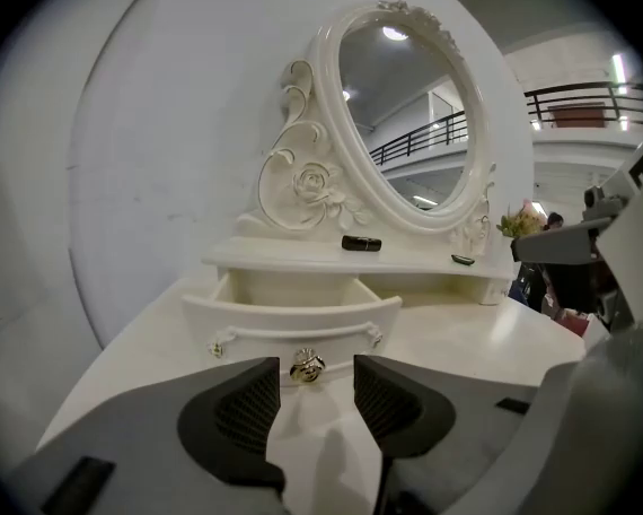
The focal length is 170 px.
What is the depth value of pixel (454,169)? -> 293.3 cm
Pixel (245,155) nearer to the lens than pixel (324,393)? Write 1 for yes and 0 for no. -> 0
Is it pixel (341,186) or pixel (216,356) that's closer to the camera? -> pixel (216,356)
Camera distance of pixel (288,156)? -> 25.4 cm
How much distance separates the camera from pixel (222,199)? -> 27.3 cm
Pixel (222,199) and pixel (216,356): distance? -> 27.0 cm
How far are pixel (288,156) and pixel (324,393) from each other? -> 31.8 cm
